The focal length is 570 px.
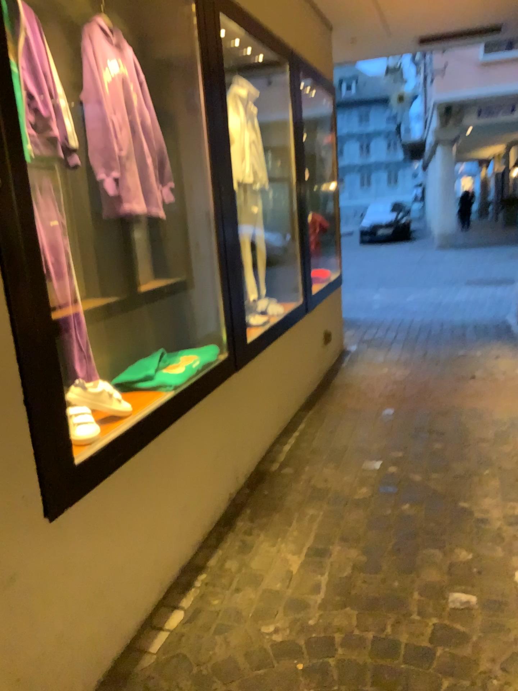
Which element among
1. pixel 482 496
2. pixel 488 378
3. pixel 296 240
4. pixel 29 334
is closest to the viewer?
pixel 29 334

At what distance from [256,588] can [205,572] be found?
23 centimetres

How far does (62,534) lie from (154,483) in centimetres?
49

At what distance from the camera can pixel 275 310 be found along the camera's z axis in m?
3.60

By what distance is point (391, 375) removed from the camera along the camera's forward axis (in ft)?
14.4

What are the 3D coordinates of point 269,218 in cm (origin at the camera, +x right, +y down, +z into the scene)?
(8, -78, 376)

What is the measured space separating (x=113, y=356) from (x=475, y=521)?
1582 mm

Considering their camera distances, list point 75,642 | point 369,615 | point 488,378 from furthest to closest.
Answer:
point 488,378, point 369,615, point 75,642

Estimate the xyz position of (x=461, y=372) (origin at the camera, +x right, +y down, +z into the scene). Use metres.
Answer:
(1.50, 0.25, 4.21)

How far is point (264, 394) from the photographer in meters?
3.11

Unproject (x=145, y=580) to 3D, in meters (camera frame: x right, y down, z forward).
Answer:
(-0.37, 0.80, 1.88)

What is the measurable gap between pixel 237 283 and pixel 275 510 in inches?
40.7

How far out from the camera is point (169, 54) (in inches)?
91.3

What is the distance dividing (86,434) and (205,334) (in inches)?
40.7

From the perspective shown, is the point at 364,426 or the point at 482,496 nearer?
the point at 482,496

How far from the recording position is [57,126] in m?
1.76

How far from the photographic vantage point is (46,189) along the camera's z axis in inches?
65.1

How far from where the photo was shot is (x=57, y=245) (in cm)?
171

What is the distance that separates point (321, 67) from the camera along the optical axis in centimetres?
436

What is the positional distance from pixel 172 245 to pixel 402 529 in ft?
4.98

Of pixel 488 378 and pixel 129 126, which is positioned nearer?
pixel 129 126

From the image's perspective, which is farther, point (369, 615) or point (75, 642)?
point (369, 615)

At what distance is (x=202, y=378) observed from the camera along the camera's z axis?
2.35 metres
